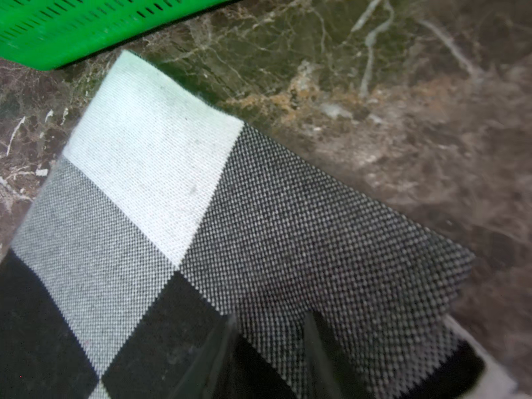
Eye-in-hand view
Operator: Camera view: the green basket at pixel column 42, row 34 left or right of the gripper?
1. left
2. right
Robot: 1
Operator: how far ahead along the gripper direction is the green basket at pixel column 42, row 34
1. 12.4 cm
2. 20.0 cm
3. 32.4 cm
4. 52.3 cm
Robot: 1
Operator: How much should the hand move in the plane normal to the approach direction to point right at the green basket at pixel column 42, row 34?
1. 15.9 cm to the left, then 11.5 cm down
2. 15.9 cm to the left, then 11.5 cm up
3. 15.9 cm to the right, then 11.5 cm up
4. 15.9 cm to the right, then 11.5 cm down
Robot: 2
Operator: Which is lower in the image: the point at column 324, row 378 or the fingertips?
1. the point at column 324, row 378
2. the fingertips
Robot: 1
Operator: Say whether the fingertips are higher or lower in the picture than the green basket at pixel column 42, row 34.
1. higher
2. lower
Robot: 2
